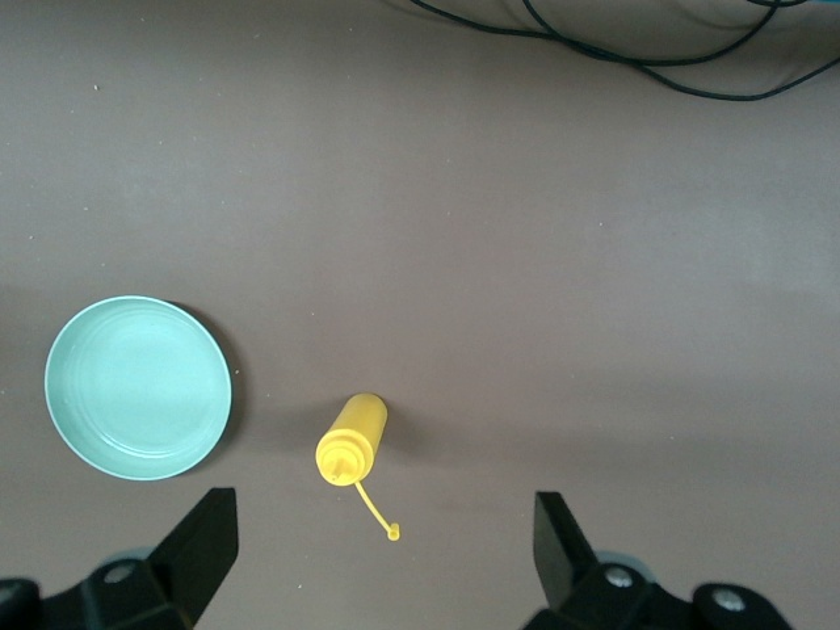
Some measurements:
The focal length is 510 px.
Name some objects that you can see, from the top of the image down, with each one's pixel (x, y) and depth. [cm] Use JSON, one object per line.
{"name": "turquoise plate", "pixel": [137, 387], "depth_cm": 55.3}
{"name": "yellow squeeze bottle", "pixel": [345, 454], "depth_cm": 40.5}

